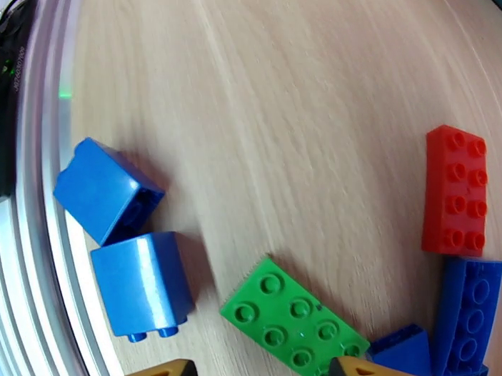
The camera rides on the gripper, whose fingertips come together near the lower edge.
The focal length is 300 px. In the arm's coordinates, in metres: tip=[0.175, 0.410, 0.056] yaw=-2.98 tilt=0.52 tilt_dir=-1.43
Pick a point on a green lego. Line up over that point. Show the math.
Green lego: at (275, 312)
Where the gripper would land: (263, 343)
Gap right in the picture ≈ 0.005 m
Gap up in the picture ≈ 0.014 m
Picture right, in the arm's axes = (cos(yaw), sin(yaw)) = (cos(-2.98), sin(-2.98)) = (-0.987, -0.161)
Picture up, in the arm's axes = (-sin(yaw), cos(yaw)) = (0.161, -0.987)
Move = gap right · picture right + gap up · picture up = 0.005 · (-0.987, -0.161) + 0.014 · (0.161, -0.987) = (-0.003, -0.015) m
Goal = tip + move = (0.175, 0.410) + (-0.003, -0.015) = (0.172, 0.395) m
Distance to move = √((-0.003)² + (-0.015)²) = 0.015 m
Lined up already (within 0.02 m)? 0.015 < 0.02, so yes
